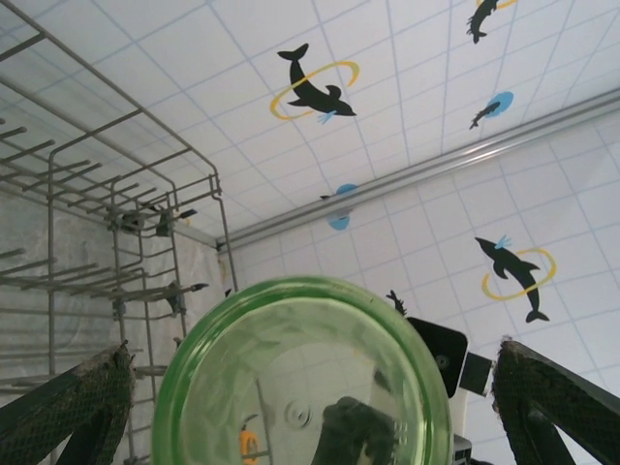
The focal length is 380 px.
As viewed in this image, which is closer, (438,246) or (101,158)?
(101,158)

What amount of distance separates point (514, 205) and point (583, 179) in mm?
130

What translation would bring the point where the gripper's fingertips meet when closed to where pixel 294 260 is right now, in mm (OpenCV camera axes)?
(-32, 24, 749)

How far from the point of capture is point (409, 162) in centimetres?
76.7

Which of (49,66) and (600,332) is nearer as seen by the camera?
(49,66)

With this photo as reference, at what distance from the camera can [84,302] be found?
43.2cm

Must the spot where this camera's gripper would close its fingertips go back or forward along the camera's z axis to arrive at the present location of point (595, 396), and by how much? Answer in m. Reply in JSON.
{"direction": "back", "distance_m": 0.030}

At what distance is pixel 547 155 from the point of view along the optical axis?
738mm

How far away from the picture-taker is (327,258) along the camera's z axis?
2.700 feet

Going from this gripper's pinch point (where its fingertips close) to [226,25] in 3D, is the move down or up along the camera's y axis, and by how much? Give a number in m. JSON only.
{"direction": "up", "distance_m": 0.243}

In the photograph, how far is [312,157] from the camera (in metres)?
0.66

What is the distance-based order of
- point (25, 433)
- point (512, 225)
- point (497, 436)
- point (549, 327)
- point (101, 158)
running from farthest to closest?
point (512, 225), point (549, 327), point (497, 436), point (101, 158), point (25, 433)

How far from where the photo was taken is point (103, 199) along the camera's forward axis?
0.48 m

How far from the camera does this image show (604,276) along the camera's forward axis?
66.4 cm

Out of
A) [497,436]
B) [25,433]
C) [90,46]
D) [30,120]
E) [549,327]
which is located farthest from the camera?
[549,327]

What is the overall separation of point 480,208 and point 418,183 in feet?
0.43

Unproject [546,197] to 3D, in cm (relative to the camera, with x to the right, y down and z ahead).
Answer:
(45.7, -7.1, 72.2)

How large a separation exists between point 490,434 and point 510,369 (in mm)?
654

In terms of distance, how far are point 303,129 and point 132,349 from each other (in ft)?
1.26

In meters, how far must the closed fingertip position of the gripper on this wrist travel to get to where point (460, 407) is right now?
0.17

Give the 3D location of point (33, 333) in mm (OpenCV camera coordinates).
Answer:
(-273, 98, 371)

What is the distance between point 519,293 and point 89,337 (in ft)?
2.28

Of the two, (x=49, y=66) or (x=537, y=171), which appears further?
(x=537, y=171)

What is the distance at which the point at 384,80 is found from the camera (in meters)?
0.52

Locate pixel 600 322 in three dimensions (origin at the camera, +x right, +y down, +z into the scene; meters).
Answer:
(0.505, 0.152, 0.651)

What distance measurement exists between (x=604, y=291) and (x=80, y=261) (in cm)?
82.6

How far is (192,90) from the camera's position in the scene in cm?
44.7
